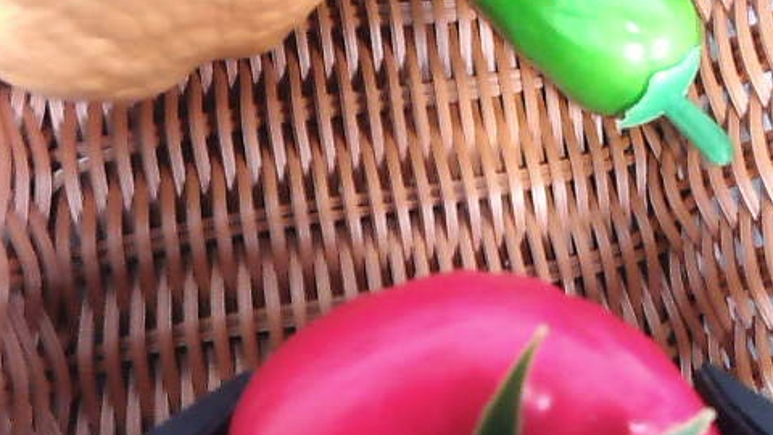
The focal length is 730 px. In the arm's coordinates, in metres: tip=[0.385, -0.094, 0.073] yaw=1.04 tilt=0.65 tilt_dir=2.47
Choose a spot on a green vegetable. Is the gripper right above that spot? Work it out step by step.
Green vegetable: pixel (585, 2)
Going straight down, the gripper lands at: (486, 389)
Offset right in the image ≈ 0.020 m
Offset up in the image ≈ 0.074 m
Image right, in the arm's axes = (cos(yaw), sin(yaw)) = (cos(1.04), sin(1.04)) = (0.506, 0.862)
Image up, in the arm's axes = (-sin(yaw), cos(yaw)) = (-0.862, 0.506)
Move = offset right × image right + offset up × image up = 0.020 × (0.506, 0.862) + 0.074 × (-0.862, 0.506) = (-0.054, 0.055) m
New position = tip + move = (0.385, -0.094) + (-0.054, 0.055) = (0.331, -0.039) m
Length of the move = √((-0.054)² + 0.055²) = 0.077 m
Lined up (within 0.02 m)? 0.077 ≥ 0.02, so no
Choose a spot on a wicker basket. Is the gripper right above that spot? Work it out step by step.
Wicker basket: pixel (148, 244)
Going straight down, the gripper lands at: (486, 389)
Offset right in the image ≈ -0.068 m
Offset up in the image ≈ 0.032 m
Image right, in the arm's axes = (cos(yaw), sin(yaw)) = (cos(1.04), sin(1.04)) = (0.506, 0.862)
Image up, in the arm's axes = (-sin(yaw), cos(yaw)) = (-0.862, 0.506)
Move = offset right × image right + offset up × image up = -0.068 × (0.506, 0.862) + 0.032 × (-0.862, 0.506) = (-0.062, -0.042) m
New position = tip + move = (0.385, -0.094) + (-0.062, -0.042) = (0.323, -0.136) m
Length of the move = √((-0.062)² + (-0.042)²) = 0.075 m
Lined up (within 0.02 m)? 0.075 ≥ 0.02, so no
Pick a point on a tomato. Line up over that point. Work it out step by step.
Tomato: pixel (366, 406)
Going straight down, the gripper lands at: (486, 389)
Offset right in the image ≈ -0.018 m
Offset up in the image ≈ -0.003 m
Image right, in the arm's axes = (cos(yaw), sin(yaw)) = (cos(1.04), sin(1.04)) = (0.506, 0.862)
Image up, in the arm's axes = (-sin(yaw), cos(yaw)) = (-0.862, 0.506)
Move = offset right × image right + offset up × image up = -0.018 × (0.506, 0.862) + (-0.003) × (-0.862, 0.506) = (-0.007, -0.017) m
New position = tip + move = (0.385, -0.094) + (-0.007, -0.017) = (0.378, -0.111) m
Length of the move = √((-0.007)² + (-0.017)²) = 0.018 m
Lined up before the move (within 0.02 m)? 0.018 < 0.02, so yes
